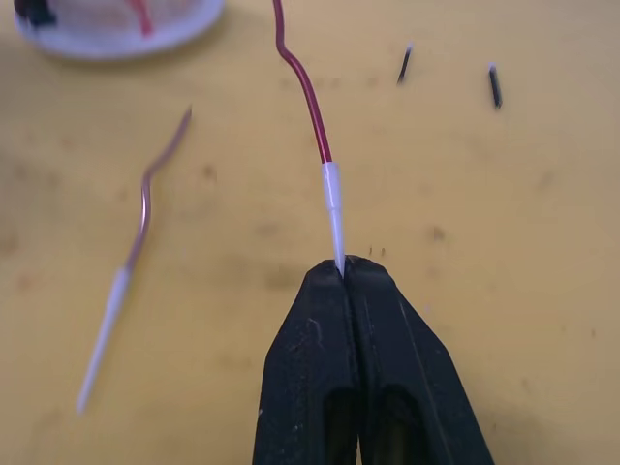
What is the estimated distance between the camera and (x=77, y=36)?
0.685 ft

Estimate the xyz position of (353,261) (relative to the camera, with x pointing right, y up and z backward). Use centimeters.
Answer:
(1.1, -0.7, -9.3)

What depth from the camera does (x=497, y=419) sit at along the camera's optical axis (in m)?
0.117

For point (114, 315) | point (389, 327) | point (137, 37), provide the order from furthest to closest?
1. point (137, 37)
2. point (114, 315)
3. point (389, 327)

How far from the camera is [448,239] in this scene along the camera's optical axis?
158mm

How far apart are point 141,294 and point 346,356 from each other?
0.101m

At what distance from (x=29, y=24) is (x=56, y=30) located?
0.015 metres

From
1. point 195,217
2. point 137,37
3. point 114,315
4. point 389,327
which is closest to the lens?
point 389,327

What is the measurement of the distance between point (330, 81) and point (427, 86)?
5.9cm

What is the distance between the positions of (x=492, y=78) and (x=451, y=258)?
14.2cm

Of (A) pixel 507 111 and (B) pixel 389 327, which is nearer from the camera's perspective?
(B) pixel 389 327

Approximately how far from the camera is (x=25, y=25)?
212 mm

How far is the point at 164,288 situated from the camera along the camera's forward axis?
0.458 ft

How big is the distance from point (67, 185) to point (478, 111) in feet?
0.703

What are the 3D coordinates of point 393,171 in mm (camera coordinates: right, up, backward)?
(40, 28, -179)

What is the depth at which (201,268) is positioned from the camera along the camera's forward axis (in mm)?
145

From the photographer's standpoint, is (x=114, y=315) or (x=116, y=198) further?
(x=116, y=198)

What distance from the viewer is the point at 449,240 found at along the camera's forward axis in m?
0.157

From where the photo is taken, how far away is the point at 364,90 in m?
0.221

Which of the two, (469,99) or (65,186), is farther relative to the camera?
(469,99)

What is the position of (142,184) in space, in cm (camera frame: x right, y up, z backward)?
(-7.4, 2.1, -16.8)

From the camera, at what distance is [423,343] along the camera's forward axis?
0.220 ft

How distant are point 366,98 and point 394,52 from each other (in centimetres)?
5.7
